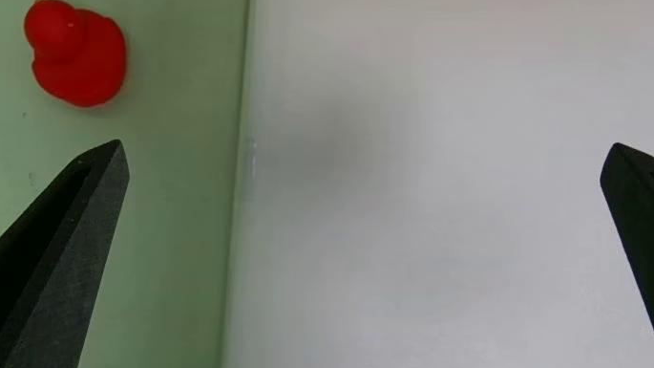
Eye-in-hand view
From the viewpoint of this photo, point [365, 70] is 31 cm away.
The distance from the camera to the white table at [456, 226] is 30 cm.
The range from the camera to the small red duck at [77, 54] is 28 cm.
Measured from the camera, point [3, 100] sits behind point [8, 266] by 23 cm.
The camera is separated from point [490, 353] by 29 cm.
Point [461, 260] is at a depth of 30 cm.
